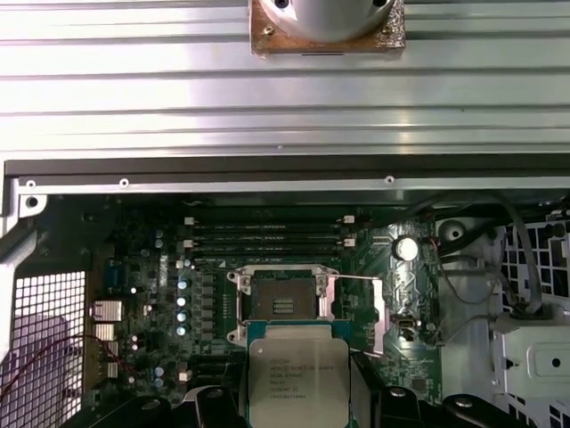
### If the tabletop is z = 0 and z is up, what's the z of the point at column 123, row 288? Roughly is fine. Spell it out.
Twenty-one millimetres

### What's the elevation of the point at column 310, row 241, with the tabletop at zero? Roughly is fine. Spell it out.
Twenty-one millimetres

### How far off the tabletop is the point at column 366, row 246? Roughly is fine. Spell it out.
Eighteen millimetres

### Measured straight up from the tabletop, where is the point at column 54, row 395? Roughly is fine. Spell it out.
Eighty-six millimetres

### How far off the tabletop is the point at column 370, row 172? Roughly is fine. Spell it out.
One hundred sixty-nine millimetres

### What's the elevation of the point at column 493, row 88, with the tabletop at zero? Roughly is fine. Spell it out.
Zero millimetres

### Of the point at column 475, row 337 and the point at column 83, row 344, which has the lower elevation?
The point at column 475, row 337

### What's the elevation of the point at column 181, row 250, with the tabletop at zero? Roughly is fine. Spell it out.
Twenty-two millimetres

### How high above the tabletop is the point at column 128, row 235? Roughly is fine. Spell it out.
Nineteen millimetres

